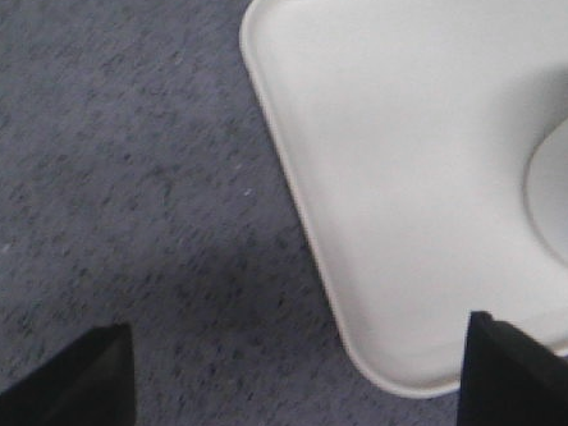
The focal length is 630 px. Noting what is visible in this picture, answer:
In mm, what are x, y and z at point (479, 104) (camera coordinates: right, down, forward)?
(100, -56, 320)

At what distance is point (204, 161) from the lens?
1.013 ft

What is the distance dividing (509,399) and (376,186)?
0.716ft

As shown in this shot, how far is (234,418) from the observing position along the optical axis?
0.280m

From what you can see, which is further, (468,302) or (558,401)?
(468,302)

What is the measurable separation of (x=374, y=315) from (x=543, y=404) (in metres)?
0.208

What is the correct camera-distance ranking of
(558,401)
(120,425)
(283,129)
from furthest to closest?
1. (283,129)
2. (120,425)
3. (558,401)

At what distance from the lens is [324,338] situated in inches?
11.41

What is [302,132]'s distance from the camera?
1.027 ft

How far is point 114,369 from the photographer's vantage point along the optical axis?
0.102 m

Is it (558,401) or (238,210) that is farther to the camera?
(238,210)

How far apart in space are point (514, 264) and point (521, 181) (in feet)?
0.140

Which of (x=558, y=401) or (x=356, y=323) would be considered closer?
(x=558, y=401)

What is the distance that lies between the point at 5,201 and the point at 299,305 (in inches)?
5.78

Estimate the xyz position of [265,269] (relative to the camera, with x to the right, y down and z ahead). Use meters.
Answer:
(-0.009, 0.027, 0.297)

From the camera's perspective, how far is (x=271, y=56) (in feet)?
1.051

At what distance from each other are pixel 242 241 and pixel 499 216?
126 millimetres

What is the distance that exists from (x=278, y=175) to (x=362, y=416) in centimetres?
11.9

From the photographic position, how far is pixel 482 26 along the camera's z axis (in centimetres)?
33.1

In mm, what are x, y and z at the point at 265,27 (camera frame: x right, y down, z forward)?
(-9, -94, 321)

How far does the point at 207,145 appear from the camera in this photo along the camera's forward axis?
311 millimetres

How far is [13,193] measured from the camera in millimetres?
302

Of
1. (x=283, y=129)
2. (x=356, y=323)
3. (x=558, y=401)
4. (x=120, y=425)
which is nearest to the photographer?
(x=558, y=401)
